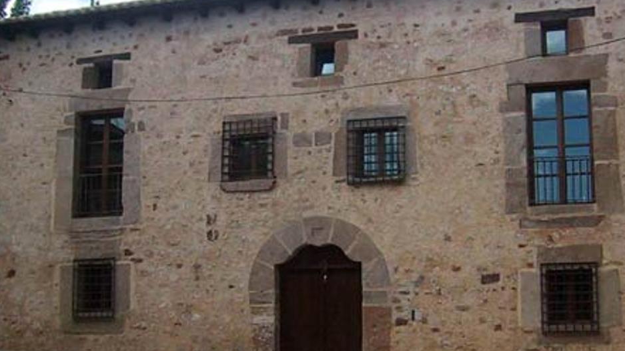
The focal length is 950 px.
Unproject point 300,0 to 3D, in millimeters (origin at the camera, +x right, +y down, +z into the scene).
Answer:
(-183, -2684, 14527)

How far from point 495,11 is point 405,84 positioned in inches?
65.7

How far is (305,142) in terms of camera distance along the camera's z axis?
46.6ft

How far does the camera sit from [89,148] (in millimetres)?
15648

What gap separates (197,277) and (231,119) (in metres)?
2.46

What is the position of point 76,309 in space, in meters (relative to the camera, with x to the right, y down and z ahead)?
(-3.70, 2.11, 15.03)

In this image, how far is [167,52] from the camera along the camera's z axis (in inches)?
596

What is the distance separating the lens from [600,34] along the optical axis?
13118 millimetres

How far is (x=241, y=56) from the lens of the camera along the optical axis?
14.7 metres

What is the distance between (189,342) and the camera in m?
14.3

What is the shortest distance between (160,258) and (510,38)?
621 cm

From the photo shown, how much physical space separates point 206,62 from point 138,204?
2.47 m

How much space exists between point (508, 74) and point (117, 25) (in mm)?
6374

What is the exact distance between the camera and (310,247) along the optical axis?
14063mm

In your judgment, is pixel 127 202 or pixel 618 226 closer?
pixel 618 226

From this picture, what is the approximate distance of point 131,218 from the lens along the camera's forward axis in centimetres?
1491

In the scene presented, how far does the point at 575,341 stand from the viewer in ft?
41.3

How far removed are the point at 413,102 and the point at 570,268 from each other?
128 inches

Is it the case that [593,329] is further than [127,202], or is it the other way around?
[127,202]

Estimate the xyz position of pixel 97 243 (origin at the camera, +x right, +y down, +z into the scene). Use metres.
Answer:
(-3.39, 1.07, 15.07)
